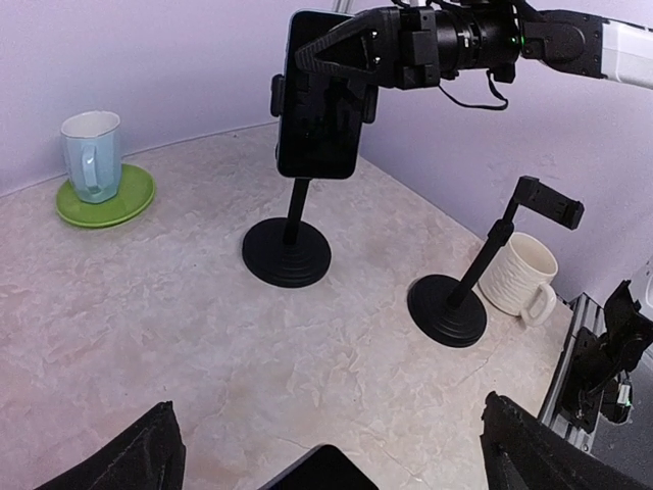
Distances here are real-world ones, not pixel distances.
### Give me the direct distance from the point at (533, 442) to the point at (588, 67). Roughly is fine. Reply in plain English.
In the real scene, the point at (533, 442) and the point at (588, 67) are separated by 305 mm, point to point.

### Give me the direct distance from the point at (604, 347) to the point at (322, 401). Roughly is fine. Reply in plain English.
In the real scene, the point at (604, 347) and the point at (322, 401) are separated by 371 mm, point to point.

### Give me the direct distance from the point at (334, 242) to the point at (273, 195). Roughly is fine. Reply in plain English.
In the real scene, the point at (334, 242) and the point at (273, 195) are separated by 127 mm, point to point.

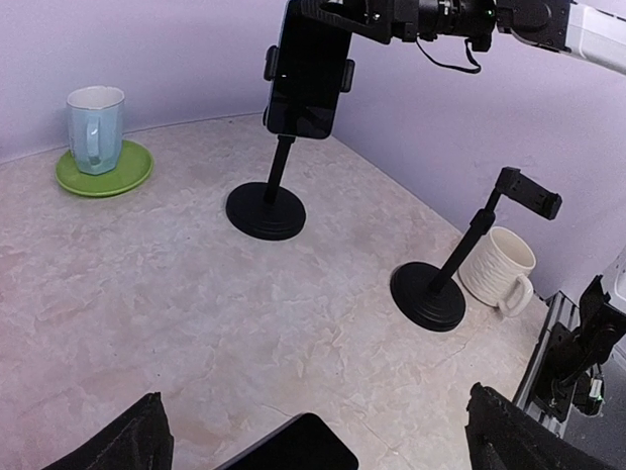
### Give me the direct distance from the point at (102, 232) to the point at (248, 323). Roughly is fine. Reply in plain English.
In the real scene, the point at (102, 232) and the point at (248, 323) are separated by 211 mm, point to point.

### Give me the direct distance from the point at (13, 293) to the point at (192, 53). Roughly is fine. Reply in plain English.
In the real scene, the point at (13, 293) and the point at (192, 53) are separated by 501 mm, point to point.

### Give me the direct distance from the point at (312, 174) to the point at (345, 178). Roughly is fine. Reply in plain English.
In the real scene, the point at (312, 174) and the point at (345, 178) are separated by 65 mm, point to point.

